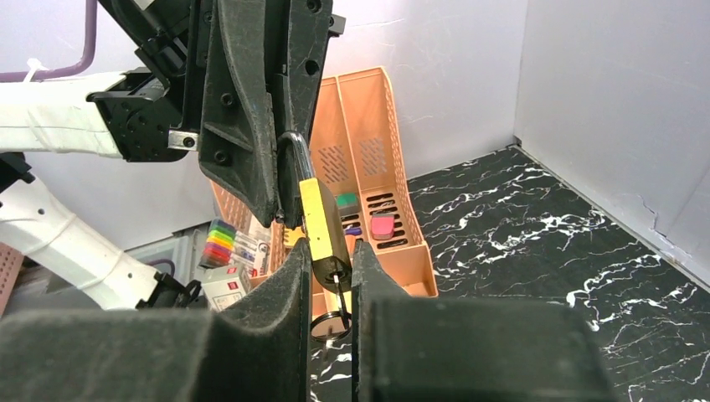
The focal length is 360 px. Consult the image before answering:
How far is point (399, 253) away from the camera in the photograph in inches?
21.38

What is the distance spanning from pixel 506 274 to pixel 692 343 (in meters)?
0.234

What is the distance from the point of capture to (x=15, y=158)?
1.153 ft

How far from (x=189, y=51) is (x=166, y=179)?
613 millimetres

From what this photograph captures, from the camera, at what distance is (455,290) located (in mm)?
578

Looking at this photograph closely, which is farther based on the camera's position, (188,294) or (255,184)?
(188,294)

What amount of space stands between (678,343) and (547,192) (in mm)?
327

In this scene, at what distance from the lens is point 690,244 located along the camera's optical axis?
54.5 centimetres

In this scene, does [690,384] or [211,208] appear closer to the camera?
[690,384]

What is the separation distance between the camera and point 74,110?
28.0cm

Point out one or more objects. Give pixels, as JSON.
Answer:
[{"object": "key", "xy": [344, 284]}]

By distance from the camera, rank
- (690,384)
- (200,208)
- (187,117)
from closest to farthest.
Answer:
(187,117), (690,384), (200,208)

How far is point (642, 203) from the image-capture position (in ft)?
1.977

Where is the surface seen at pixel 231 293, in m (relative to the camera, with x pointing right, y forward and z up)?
(-0.173, 0.506, -0.124)

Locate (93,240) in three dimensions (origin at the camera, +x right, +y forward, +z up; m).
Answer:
(-0.306, 0.419, -0.042)

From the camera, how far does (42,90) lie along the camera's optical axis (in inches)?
11.16

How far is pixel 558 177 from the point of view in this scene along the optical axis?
29.17 inches

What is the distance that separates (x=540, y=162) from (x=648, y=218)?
23.9 centimetres
